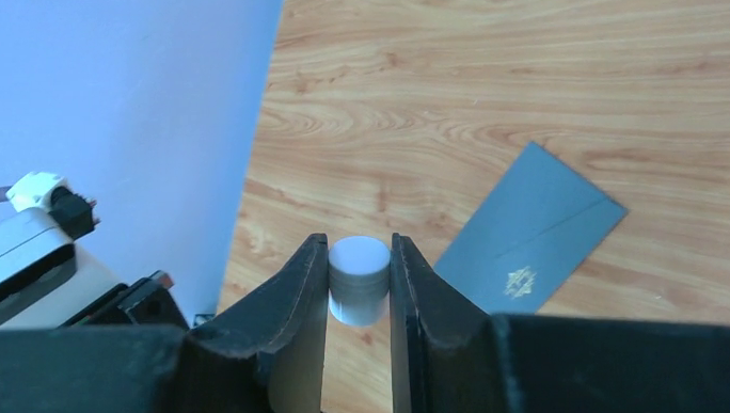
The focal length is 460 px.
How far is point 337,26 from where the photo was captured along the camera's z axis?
26.43 inches

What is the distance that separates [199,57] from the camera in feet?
2.438

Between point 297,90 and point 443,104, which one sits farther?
point 297,90

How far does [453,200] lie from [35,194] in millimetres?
386

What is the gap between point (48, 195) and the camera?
8.00 inches

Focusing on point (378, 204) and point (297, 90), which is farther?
point (297, 90)

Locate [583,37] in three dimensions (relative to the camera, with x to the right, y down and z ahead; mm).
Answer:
(204, -158, 424)

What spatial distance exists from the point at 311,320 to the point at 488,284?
0.387 m

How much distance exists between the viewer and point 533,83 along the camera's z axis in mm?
453

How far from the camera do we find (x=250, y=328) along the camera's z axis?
7.6 centimetres

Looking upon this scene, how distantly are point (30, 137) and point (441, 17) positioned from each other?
1.859ft

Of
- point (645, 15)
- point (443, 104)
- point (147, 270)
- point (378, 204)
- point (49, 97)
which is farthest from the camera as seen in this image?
point (147, 270)

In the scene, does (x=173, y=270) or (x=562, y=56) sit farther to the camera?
(x=173, y=270)

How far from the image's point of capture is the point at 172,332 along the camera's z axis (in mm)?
38

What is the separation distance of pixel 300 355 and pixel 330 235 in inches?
21.44

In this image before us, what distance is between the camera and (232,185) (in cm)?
82.9

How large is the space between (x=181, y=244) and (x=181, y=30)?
0.356m

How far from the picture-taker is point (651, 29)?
0.386m

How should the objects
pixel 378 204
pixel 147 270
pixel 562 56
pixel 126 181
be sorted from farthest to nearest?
pixel 147 270 > pixel 126 181 > pixel 378 204 > pixel 562 56

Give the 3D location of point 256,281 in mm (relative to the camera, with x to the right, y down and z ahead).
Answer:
(-172, 118, 731)

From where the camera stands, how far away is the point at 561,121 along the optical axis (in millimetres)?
430

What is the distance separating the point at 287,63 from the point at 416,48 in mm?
273

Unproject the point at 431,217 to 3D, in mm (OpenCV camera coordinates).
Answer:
(75, 12, 518)
